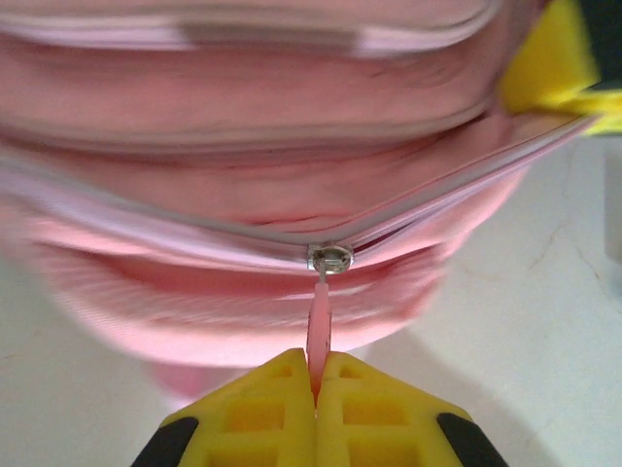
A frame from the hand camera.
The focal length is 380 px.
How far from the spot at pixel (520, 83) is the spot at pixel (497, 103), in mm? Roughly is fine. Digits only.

16

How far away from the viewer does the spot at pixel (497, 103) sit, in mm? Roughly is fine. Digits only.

154

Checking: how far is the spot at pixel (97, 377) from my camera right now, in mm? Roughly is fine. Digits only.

167

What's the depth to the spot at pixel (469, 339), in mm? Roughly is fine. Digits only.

200

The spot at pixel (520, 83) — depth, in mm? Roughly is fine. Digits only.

139

